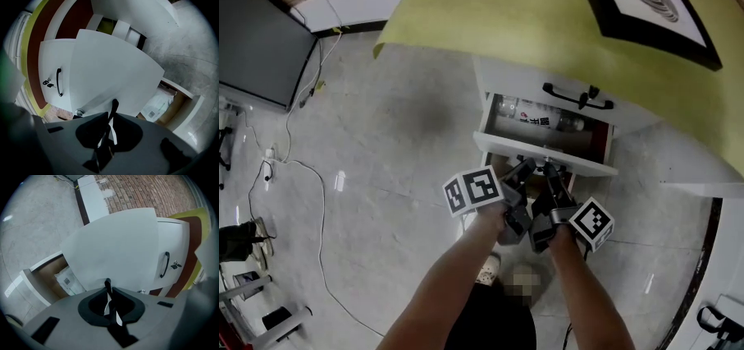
What's the distance from my viewpoint to the white packet located at (66, 281) in inches? Answer in JSON. Answer: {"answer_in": 7.7}
Please tell me the depth of point (73, 291) as seen from the camera. Use inches. Answer in JSON. Answer: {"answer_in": 8.6}
Check whether the distance from the camera to point (67, 230) exceeds 6 inches. Answer in JSON. Answer: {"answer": true}
The white packet located at (66, 281) is how far from point (82, 217) in inches? Answer in JSON. Answer: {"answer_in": 30.5}
Let me know the depth of point (82, 217). Use inches. Answer in JSON. Answer: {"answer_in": 20.1}
